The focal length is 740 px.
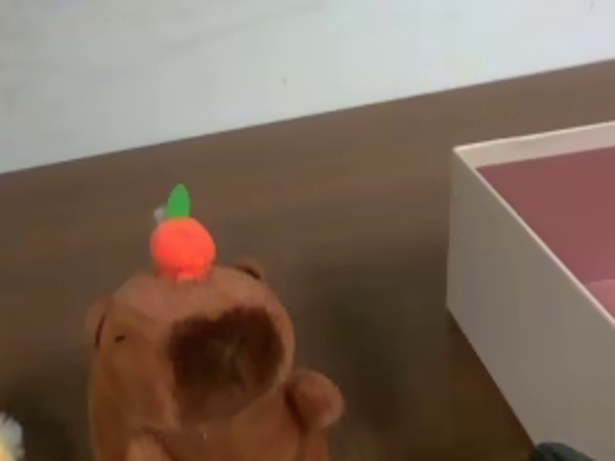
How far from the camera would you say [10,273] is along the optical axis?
456 millimetres

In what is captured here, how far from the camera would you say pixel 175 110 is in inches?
24.03

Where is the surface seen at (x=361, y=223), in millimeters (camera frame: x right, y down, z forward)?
(32, -4, 484)

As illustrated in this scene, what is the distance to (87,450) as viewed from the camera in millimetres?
326

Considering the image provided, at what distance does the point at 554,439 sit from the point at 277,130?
371mm

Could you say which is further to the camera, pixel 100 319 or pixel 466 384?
pixel 466 384

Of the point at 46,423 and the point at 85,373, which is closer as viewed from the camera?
the point at 46,423

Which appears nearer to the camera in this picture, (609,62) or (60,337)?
(60,337)

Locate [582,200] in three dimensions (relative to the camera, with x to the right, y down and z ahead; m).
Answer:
(0.127, -0.014, 0.376)

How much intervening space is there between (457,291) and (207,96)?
309 mm

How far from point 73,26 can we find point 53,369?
29.9 cm

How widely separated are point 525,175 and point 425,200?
0.148 metres

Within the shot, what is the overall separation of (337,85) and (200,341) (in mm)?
432

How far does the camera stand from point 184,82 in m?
0.602

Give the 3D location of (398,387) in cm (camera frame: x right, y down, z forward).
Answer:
(4.0, 7.3, 35.6)

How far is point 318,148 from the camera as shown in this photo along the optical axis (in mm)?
583

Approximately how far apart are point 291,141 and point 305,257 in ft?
0.559

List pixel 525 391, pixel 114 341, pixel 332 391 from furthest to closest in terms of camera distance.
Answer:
pixel 525 391, pixel 332 391, pixel 114 341

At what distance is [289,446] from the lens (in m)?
0.280

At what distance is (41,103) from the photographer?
1.887 ft

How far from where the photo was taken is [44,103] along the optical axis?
22.67 inches

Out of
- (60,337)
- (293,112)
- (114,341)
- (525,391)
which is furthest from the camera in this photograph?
(293,112)

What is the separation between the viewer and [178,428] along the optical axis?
24.2 centimetres
